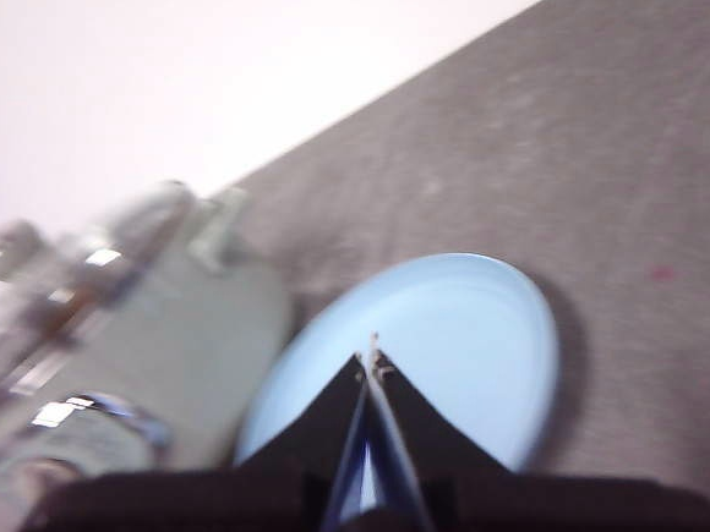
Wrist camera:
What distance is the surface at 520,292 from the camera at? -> 29.6 centimetres
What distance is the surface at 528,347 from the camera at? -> 28.1 centimetres
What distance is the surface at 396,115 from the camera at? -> 69.1 centimetres
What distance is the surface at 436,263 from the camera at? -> 35.7 centimetres
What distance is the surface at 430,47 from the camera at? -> 74.1 centimetres
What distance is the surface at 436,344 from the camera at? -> 33.0 centimetres
